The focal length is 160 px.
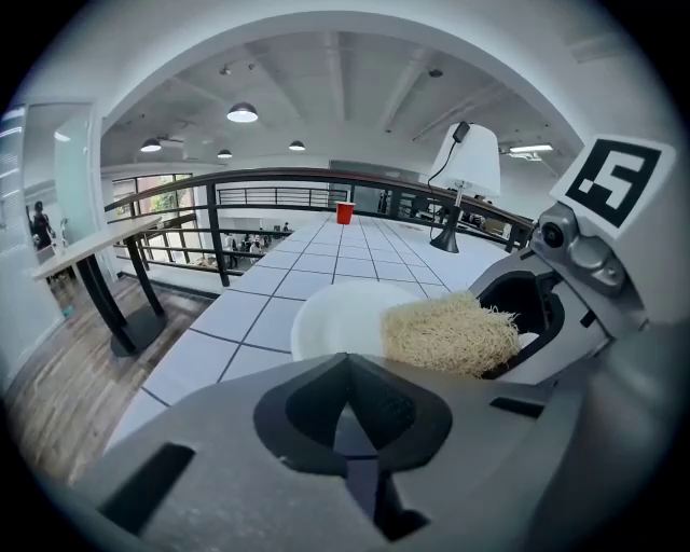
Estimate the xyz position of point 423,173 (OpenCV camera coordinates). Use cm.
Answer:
(321.7, -428.6, 584.4)

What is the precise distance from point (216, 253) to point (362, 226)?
1225mm

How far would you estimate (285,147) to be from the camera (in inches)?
197.86

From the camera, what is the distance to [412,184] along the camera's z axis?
2.961 feet

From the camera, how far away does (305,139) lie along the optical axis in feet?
16.084

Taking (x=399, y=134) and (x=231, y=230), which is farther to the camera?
(x=399, y=134)

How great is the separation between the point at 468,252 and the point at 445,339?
574mm

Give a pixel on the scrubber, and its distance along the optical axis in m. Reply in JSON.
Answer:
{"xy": [452, 335], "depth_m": 0.092}

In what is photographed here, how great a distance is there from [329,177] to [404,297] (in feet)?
3.067

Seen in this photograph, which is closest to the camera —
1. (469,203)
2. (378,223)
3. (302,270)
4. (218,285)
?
(302,270)

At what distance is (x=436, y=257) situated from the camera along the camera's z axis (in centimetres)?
39.7

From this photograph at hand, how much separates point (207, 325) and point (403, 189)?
42.94 inches

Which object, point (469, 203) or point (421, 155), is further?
point (421, 155)

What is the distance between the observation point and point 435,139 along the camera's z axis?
4582mm

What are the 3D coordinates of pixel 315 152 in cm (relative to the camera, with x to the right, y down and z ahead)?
(-117.7, -464.9, 529.5)

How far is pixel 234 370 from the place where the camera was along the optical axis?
0.330 ft

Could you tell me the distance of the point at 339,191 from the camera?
6107 mm

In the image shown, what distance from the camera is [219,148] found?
4153 mm
